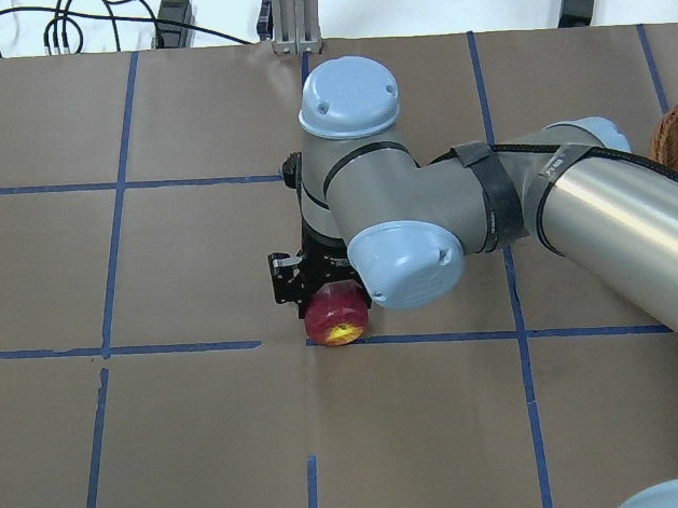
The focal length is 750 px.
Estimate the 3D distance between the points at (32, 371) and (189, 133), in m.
0.387
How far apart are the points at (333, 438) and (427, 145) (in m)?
0.422
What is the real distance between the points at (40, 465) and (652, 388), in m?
0.685
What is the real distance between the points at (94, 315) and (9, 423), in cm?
16.0
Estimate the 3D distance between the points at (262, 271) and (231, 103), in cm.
27.3
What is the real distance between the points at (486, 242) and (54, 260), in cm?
59.0
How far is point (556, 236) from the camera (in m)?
0.522
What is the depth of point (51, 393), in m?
0.875
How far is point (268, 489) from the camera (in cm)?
81.4
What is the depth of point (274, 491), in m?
0.811
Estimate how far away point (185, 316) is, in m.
0.907
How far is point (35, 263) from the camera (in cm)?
95.1
